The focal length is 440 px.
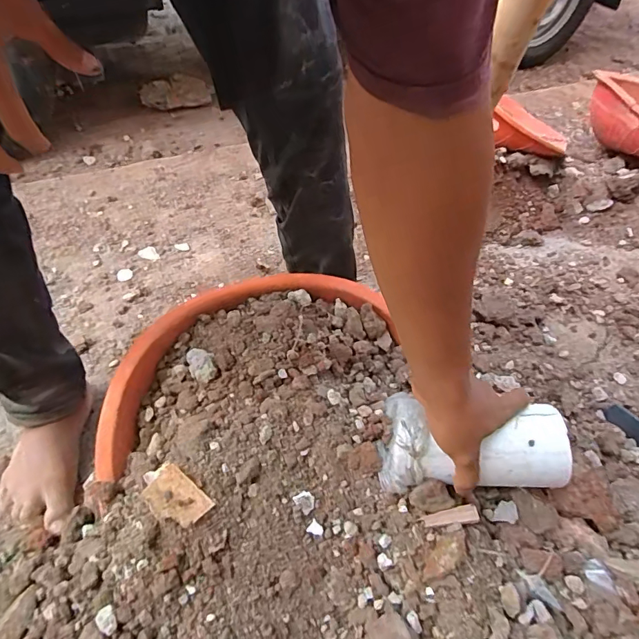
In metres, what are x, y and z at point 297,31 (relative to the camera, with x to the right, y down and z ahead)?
(-0.020, -0.262, 0.398)

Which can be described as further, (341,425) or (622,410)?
(622,410)

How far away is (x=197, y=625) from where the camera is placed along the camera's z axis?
41.2 cm

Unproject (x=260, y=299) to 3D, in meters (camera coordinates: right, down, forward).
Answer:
(-0.082, -0.028, 0.603)

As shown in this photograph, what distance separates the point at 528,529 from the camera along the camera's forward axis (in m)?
0.461

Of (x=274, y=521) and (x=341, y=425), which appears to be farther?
(x=341, y=425)

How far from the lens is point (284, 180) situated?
0.531m

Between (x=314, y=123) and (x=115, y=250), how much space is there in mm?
710

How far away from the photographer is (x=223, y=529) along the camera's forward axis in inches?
16.89

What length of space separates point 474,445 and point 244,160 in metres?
1.058

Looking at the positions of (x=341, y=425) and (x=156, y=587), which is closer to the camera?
(x=156, y=587)

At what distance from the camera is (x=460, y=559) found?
419 mm

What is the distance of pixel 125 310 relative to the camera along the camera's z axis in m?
0.853

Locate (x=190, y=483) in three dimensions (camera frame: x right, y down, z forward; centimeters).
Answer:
(-12.8, 16.3, 43.3)

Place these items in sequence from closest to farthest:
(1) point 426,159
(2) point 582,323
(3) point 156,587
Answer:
1. (1) point 426,159
2. (3) point 156,587
3. (2) point 582,323

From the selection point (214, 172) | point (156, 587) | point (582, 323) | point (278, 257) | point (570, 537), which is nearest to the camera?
point (156, 587)

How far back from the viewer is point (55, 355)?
1.905 feet

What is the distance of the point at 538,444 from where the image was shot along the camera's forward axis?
43.7cm

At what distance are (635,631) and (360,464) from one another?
28.1cm

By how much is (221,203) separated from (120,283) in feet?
1.108

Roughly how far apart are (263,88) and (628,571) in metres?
0.587

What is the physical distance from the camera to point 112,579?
0.428 m

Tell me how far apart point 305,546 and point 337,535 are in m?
0.034
